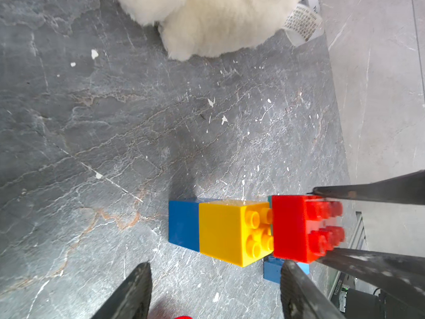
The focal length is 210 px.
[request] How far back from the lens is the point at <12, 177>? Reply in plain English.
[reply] Maybe 11.3 cm.
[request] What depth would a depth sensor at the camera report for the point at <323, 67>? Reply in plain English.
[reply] Maybe 51.8 cm.
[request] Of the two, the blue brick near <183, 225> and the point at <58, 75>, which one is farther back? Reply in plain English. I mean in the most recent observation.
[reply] The blue brick near <183, 225> is farther.
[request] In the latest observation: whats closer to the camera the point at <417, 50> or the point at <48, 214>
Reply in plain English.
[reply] The point at <48, 214>, by the look of it.
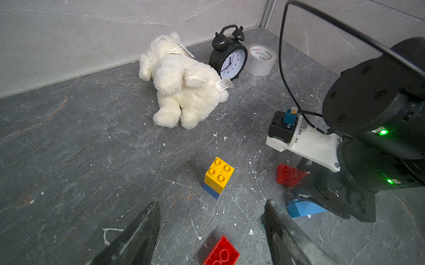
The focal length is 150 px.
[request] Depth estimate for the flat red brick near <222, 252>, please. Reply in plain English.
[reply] Roughly 21.3 cm from the viewpoint.
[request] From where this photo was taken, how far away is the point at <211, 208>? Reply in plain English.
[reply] Its depth is about 25.9 cm.
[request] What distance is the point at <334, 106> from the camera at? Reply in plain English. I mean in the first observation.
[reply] That's 56.1 cm.
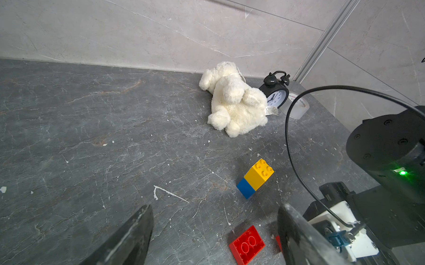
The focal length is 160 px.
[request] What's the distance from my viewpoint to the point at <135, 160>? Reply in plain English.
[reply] It's 31.5 cm away.
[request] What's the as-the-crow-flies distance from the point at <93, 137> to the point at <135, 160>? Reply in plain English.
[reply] The distance is about 9.5 cm.
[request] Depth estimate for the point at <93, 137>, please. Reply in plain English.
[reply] Looks like 31.9 cm.
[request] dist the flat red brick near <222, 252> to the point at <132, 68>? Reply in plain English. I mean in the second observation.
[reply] They're about 46.9 cm apart.
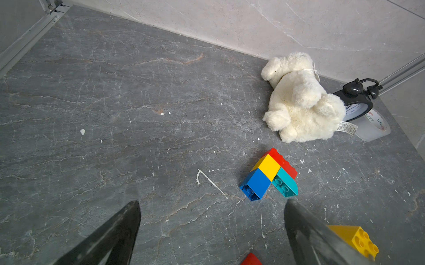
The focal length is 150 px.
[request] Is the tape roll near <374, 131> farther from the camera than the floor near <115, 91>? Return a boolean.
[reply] true
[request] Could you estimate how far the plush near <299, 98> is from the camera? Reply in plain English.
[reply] I'd estimate 27.6 cm.
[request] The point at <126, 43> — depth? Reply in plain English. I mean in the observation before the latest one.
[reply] Roughly 46.9 cm.
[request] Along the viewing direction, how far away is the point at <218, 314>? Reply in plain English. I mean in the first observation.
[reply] The depth is 20.5 cm.
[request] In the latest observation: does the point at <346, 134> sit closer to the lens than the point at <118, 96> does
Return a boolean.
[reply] false
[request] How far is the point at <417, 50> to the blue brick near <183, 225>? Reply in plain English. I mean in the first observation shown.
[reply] Straight line: 68.5 cm.
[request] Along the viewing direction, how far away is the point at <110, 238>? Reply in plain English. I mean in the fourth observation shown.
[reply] The point at <110, 238> sits about 7.0 cm away.
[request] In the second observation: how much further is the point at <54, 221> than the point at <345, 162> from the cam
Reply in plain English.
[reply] Estimated 6.2 cm.
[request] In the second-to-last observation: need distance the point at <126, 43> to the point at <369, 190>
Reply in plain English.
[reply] Roughly 61.6 cm.
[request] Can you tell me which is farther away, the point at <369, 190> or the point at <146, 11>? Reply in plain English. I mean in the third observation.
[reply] The point at <146, 11>, it's more distant.
